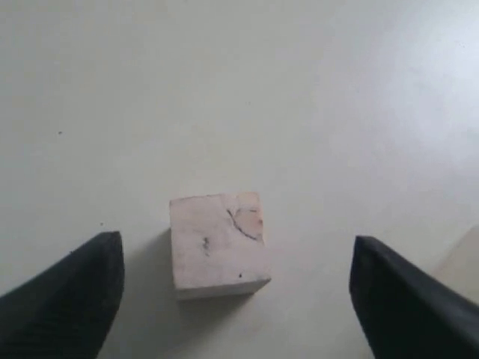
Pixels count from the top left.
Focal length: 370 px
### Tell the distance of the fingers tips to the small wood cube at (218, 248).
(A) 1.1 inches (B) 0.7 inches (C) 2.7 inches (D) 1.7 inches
A

